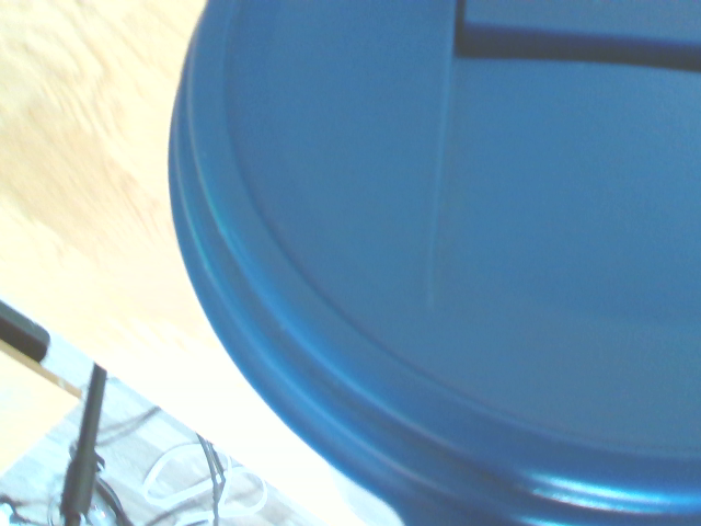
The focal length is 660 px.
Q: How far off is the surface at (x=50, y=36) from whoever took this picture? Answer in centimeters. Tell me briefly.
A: From where the picture was taken, the surface at (x=50, y=36) is about 31.5 cm away.
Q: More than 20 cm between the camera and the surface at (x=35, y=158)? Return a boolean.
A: true
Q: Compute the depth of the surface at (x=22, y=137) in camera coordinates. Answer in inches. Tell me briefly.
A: The range from the camera to the surface at (x=22, y=137) is 13.2 in.
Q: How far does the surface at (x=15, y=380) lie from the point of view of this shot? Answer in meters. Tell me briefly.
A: From the lens, the surface at (x=15, y=380) is about 0.552 m away.
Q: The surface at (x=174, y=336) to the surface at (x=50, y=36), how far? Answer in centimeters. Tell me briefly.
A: Straight-line distance, the surface at (x=174, y=336) to the surface at (x=50, y=36): 18.5 cm.
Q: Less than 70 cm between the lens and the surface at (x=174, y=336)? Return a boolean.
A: true
